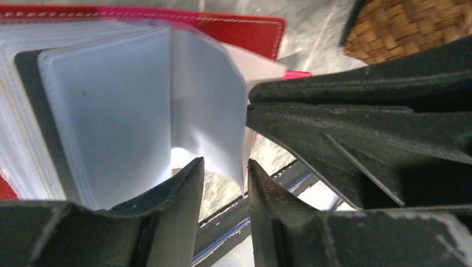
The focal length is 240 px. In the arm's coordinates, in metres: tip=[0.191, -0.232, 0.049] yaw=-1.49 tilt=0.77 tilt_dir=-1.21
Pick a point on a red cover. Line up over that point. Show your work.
Red cover: at (239, 30)
Where the gripper would land: (225, 163)
Error right in the picture ≈ 0.044 m
Error up in the picture ≈ 0.063 m
Picture right, in the arm's axes = (cos(yaw), sin(yaw)) = (cos(-1.49), sin(-1.49)) = (0.081, -0.997)
Picture up, in the arm's axes = (-sin(yaw), cos(yaw)) = (0.997, 0.081)
Move = error right · picture right + error up · picture up = 0.044 · (0.081, -0.997) + 0.063 · (0.997, 0.081) = (0.066, -0.039) m
Goal = tip + move = (0.191, -0.232) + (0.066, -0.039) = (0.257, -0.271) m
Distance to move = √(0.066² + (-0.039)²) = 0.077 m
Lined up already (within 0.02 m)? 0.077 ≥ 0.02, so no
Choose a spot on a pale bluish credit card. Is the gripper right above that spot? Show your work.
Pale bluish credit card: at (106, 111)
Where the gripper would land: (225, 163)
Error right in the picture ≈ -0.051 m
Error up in the picture ≈ 0.056 m
Picture right, in the arm's axes = (cos(yaw), sin(yaw)) = (cos(-1.49), sin(-1.49)) = (0.081, -0.997)
Picture up, in the arm's axes = (-sin(yaw), cos(yaw)) = (0.997, 0.081)
Move = error right · picture right + error up · picture up = -0.051 · (0.081, -0.997) + 0.056 · (0.997, 0.081) = (0.052, 0.055) m
Goal = tip + move = (0.191, -0.232) + (0.052, 0.055) = (0.243, -0.177) m
Distance to move = √(0.052² + 0.055²) = 0.076 m
Lined up (within 0.02 m)? 0.076 ≥ 0.02, so no
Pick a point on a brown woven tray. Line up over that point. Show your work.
Brown woven tray: at (412, 28)
Where the gripper would land: (225, 163)
Error right in the picture ≈ 0.182 m
Error up in the picture ≈ 0.052 m
Picture right, in the arm's axes = (cos(yaw), sin(yaw)) = (cos(-1.49), sin(-1.49)) = (0.081, -0.997)
Picture up, in the arm's axes = (-sin(yaw), cos(yaw)) = (0.997, 0.081)
Move = error right · picture right + error up · picture up = 0.182 · (0.081, -0.997) + 0.052 · (0.997, 0.081) = (0.067, -0.177) m
Goal = tip + move = (0.191, -0.232) + (0.067, -0.177) = (0.258, -0.409) m
Distance to move = √(0.067² + (-0.177)²) = 0.189 m
Lined up already (within 0.02 m)? 0.189 ≥ 0.02, so no
